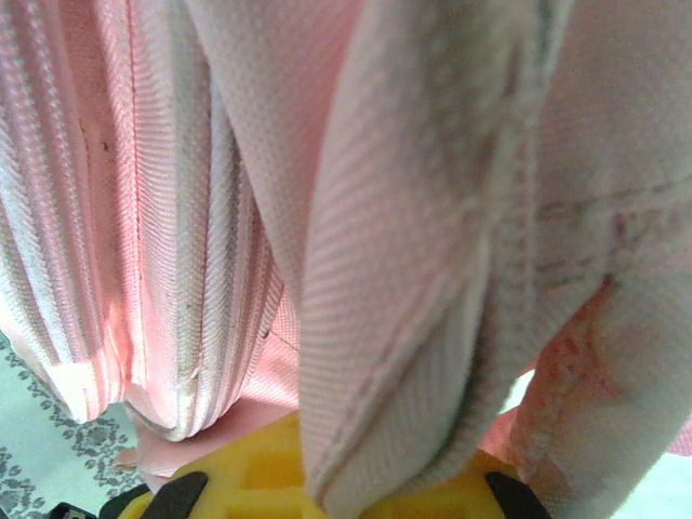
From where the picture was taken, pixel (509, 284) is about 63 millimeters away.
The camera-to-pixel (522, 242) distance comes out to 62 millimeters.
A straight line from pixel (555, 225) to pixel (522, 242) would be 7 millimeters long.
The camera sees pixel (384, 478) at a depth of 70 millimeters.
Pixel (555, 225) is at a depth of 65 millimeters.
